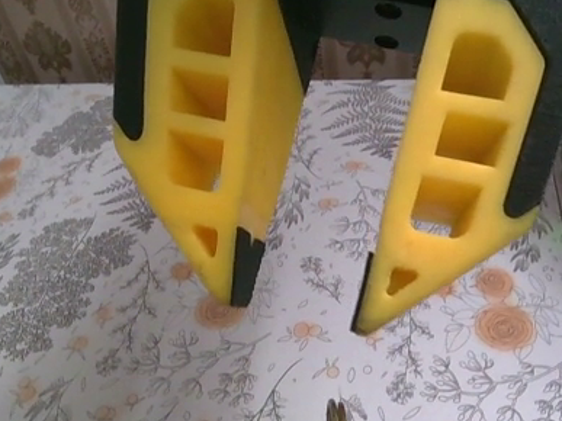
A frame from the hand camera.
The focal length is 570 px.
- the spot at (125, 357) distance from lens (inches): 15.7
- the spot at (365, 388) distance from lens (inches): 13.7
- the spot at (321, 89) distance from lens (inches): 25.8
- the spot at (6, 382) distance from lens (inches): 15.7
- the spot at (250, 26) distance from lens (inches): 3.9
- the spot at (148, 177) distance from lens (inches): 4.2
